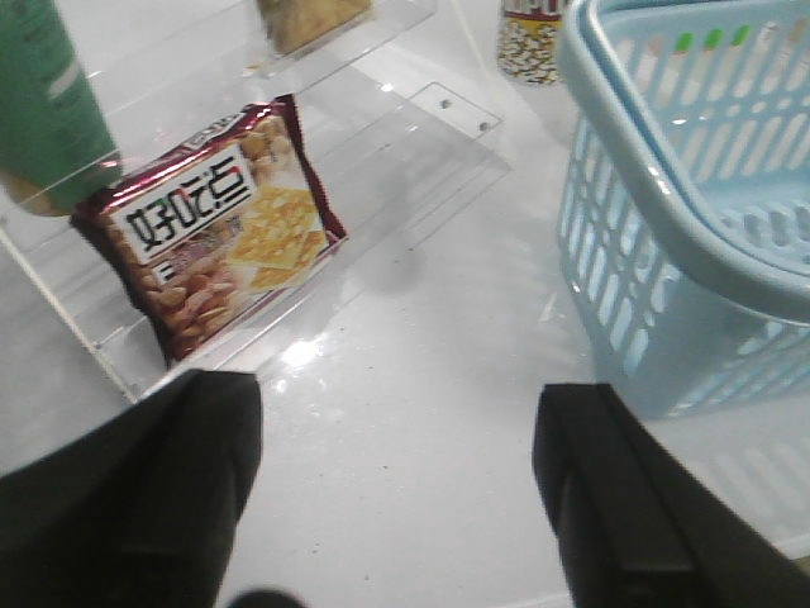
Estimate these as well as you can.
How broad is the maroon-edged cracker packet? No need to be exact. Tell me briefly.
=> roughly 5 inches
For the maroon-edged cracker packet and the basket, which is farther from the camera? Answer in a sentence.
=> It's the maroon-edged cracker packet.
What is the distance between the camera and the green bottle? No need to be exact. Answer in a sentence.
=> The green bottle sits about 13 inches away.
